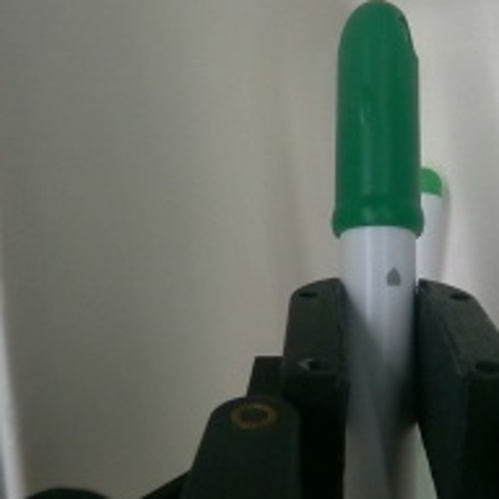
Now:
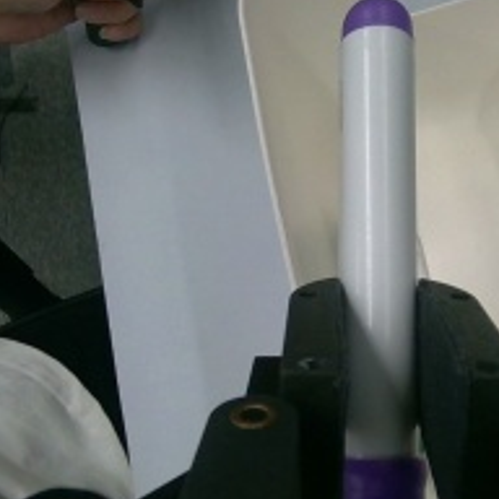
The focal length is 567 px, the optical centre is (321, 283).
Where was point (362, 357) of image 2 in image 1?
moved
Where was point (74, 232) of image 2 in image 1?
hidden
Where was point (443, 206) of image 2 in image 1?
[474, 141]
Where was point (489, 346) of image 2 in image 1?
on the gripper
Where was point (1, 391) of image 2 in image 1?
out of view
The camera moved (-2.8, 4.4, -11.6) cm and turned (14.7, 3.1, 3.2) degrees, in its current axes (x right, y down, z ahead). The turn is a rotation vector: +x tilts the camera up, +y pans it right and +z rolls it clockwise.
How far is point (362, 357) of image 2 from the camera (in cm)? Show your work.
In image 1: it moved, so can't triangulate
Depth ~ 9.9 cm
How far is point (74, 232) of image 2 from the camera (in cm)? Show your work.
In image 1: hidden, so can't triangulate
Depth ~ 118.1 cm
